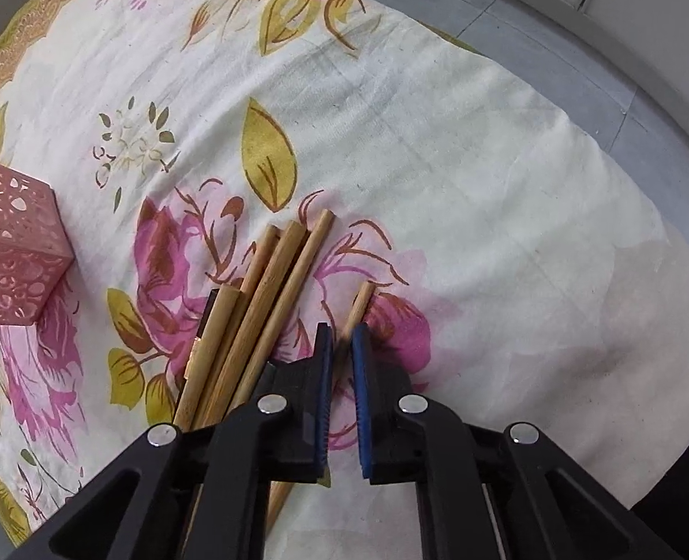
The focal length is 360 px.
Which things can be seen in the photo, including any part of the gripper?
There are several wooden sticks, a patterned cloth, part of a pink openwork container, a grey tiled floor and a black gripper.

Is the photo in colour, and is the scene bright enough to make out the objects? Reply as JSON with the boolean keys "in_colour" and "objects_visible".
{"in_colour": true, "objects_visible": true}

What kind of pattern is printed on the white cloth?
Pink flowers and yellowish leaves

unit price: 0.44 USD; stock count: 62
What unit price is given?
0.44 USD

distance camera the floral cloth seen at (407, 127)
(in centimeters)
12.8 cm

